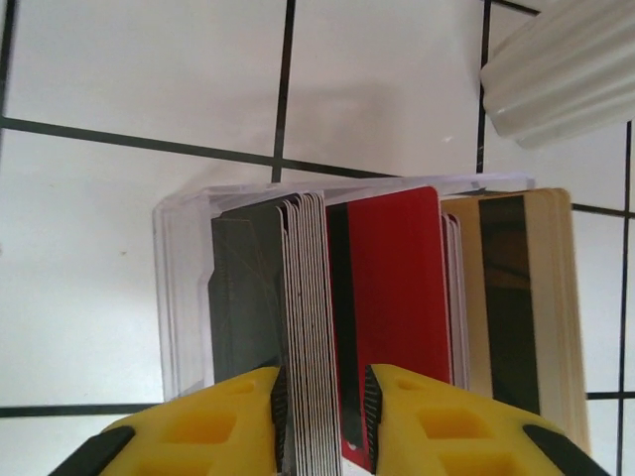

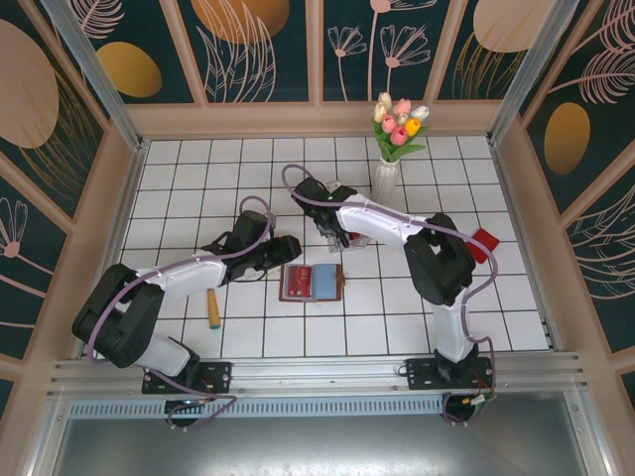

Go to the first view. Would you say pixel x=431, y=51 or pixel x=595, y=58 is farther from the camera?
Pixel x=431, y=51

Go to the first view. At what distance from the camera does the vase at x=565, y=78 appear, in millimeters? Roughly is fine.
154 millimeters

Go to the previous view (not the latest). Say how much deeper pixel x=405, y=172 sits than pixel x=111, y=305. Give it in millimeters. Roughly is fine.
36 millimeters

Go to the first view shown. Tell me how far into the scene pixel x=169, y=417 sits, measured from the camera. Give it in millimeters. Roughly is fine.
68 millimeters

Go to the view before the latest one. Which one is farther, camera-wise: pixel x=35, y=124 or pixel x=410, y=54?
Pixel x=410, y=54

